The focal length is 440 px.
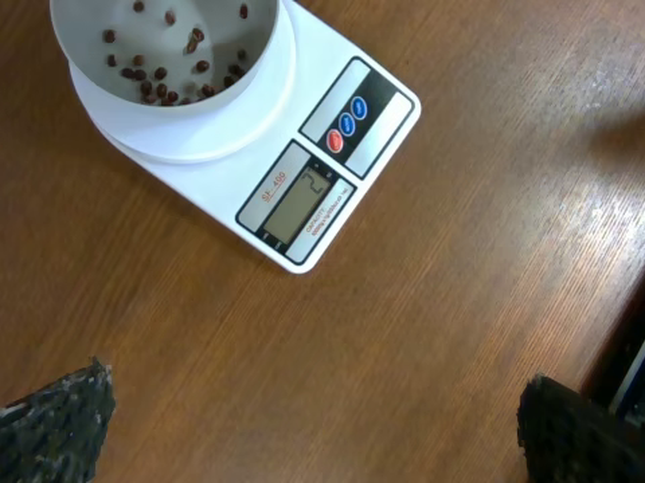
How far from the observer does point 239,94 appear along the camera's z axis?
255 mm

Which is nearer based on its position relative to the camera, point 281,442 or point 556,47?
point 281,442

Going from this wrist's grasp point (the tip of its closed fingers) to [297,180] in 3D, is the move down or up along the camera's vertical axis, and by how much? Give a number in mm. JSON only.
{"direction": "up", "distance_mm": 75}

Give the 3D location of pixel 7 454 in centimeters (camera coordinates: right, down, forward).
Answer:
(-4.7, 3.2, 6.4)

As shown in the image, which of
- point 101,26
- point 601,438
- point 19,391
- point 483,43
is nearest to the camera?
point 601,438

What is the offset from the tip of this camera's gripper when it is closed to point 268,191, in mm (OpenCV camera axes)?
(-36, -68, 198)

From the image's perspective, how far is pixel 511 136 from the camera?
329 millimetres

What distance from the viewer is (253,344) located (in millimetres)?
308

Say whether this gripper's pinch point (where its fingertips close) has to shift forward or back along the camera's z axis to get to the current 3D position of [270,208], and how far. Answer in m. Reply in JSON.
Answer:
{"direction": "forward", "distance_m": 0.198}

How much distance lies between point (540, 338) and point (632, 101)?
199 mm

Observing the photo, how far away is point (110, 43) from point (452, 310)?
11.36 inches

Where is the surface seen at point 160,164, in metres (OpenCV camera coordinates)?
(-0.106, -0.051, 0.285)

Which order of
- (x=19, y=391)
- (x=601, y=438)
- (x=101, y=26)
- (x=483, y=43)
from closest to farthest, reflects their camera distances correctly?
(x=601, y=438) → (x=101, y=26) → (x=19, y=391) → (x=483, y=43)

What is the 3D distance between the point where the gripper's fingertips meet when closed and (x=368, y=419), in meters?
0.236

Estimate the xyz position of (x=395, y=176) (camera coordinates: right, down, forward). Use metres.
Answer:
(0.054, -0.048, 0.321)

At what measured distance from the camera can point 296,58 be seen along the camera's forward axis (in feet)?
0.968

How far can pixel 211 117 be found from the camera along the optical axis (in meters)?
0.268

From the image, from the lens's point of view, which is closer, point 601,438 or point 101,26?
point 601,438

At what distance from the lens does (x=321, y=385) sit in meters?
0.309

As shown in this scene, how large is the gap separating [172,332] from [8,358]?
0.369 ft

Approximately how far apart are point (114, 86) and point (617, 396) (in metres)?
0.387

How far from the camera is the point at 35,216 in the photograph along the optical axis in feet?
0.995

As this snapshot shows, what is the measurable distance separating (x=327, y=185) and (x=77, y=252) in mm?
181

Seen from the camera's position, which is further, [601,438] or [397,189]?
[397,189]

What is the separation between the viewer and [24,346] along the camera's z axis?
0.298 m

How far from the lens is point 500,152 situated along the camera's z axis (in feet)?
1.074

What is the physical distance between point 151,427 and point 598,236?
355mm
